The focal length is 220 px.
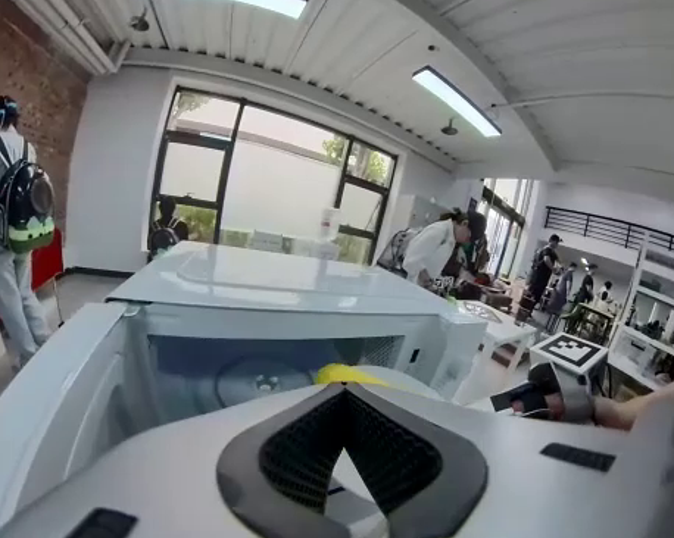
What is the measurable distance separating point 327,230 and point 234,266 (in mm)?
2693

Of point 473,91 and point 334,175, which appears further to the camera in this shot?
point 334,175

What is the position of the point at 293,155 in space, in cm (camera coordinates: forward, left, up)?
(303.9, 63.8, 167.5)

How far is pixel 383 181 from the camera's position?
3.692m

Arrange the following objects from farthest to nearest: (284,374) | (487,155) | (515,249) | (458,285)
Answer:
(515,249)
(458,285)
(487,155)
(284,374)

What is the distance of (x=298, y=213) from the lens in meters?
3.306

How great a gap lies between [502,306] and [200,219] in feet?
17.804

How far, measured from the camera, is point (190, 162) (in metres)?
2.515

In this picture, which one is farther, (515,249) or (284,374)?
(515,249)

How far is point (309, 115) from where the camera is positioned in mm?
2831

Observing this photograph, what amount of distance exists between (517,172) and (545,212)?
3525 millimetres

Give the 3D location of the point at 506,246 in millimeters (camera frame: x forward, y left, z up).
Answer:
(5043, -4508, 631)

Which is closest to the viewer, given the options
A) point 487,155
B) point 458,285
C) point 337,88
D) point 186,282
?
point 186,282

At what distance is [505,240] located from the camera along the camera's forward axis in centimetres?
500.5

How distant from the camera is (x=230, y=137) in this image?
262.4 cm

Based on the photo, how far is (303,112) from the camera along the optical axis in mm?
2773

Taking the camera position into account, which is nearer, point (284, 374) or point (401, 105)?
point (284, 374)

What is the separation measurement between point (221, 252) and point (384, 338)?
0.291 m

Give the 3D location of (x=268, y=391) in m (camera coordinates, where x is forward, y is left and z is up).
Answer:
(0.340, 0.117, -0.208)

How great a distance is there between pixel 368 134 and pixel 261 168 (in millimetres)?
1679

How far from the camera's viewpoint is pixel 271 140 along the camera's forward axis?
2863 mm

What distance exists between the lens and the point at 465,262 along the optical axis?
4033mm

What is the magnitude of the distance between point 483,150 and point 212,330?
4221 millimetres
